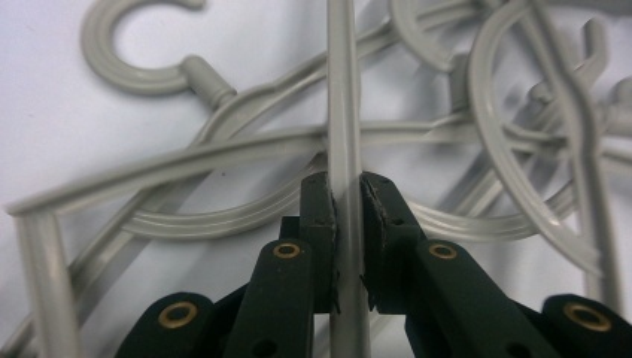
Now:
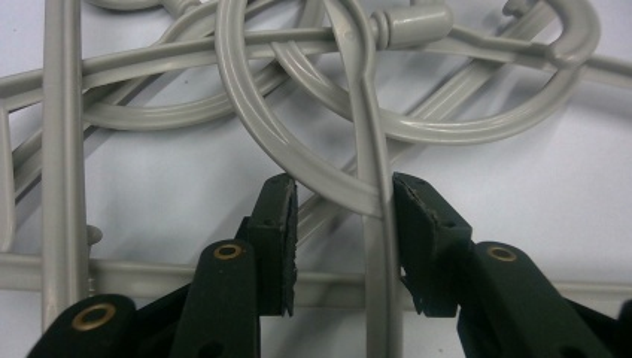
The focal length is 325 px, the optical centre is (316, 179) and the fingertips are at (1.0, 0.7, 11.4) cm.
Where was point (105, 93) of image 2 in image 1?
[144, 198]
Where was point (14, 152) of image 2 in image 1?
[70, 267]
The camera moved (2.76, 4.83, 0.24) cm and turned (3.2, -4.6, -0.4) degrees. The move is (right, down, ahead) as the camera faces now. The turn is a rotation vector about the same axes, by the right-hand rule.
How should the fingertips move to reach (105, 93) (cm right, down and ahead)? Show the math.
Match in image 1: (144, 198)
Lens distortion: small
Corrected for the turn = (144, 198) rotated by (-3.2, 4.6, 0.4) degrees = (175, 214)
Shift in y = 214 - 93 = 121 px
Pixels from centre = 214 - 179 = 35 px
Depth = (focal length * move down - pixels from centre * move ahead) / shift = (325 * 4.83 - 35 * 0.24) / 121 = (1569.75 - 8.4) / 121 = 1561.35 / 121 = 12.9 cm
Right of the camera ~ -8.5 cm
Down from the camera ~ -3.5 cm
Offset = (right, down, depth) - fingertips = (-8.5, -3.5, 12.9) - (1.0, 0.7, 11.4) = (-9.5, -4.2, 1.5) cm
Between the fingers? no
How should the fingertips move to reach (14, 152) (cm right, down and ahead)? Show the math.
Match in image 1: (70, 267)
Lens distortion: small
Corrected for the turn = (70, 267) rotated by (-3.2, 4.6, 0.4) degrees = (105, 280)
Shift in y = 280 - 152 = 128 px
Pixels from centre = 280 - 179 = 101 px
Depth = (focal length * move down - pixels from centre * move ahead) / shift = (325 * 4.83 - 101 * 0.24) / 128 = (1569.75 - 24.24) / 128 = 1545.51 / 128 = 12.1 cm
Right of the camera ~ -11.4 cm
Down from the camera ~ -1.0 cm
Offset = (right, down, depth) - fingertips = (-11.4, -1.0, 12.1) - (1.0, 0.7, 11.4) = (-12.4, -1.7, 0.7) cm
Between the fingers? no
